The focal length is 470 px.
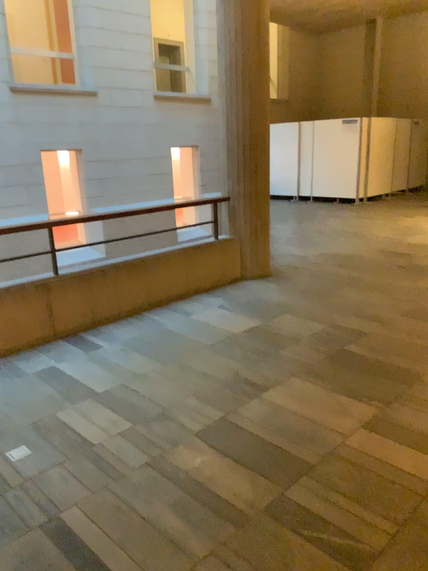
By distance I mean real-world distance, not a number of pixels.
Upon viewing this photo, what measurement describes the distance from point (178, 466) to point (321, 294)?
2838mm

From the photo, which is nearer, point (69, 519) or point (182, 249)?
point (69, 519)

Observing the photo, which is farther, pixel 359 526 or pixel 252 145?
pixel 252 145

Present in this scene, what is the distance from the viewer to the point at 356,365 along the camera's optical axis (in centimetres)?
320

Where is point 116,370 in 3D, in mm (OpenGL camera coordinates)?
(-667, -625, -3256)

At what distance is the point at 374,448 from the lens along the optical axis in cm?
231

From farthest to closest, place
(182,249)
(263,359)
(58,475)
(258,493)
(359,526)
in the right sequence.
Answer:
(182,249) > (263,359) > (58,475) > (258,493) > (359,526)

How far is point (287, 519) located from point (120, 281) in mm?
2769

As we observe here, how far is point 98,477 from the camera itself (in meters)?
2.19

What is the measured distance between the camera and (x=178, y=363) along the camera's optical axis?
3322 mm

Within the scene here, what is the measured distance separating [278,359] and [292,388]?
423 mm

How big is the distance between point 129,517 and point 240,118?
13.4 ft

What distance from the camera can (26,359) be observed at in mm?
3479

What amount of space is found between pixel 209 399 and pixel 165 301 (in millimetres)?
1880

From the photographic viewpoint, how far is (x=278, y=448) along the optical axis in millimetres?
2342

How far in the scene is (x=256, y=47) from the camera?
480 cm

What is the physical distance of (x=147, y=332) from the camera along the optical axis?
3.88 meters

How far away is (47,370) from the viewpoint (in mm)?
3291

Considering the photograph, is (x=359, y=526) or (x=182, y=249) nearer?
(x=359, y=526)

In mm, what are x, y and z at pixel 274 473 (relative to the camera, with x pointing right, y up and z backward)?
(280, -888, -2176)

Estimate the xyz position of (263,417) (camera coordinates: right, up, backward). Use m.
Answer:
(0.28, -0.76, -2.62)

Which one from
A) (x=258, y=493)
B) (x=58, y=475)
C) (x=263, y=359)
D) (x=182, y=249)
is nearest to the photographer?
(x=258, y=493)

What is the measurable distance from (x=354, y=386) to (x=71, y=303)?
2313mm
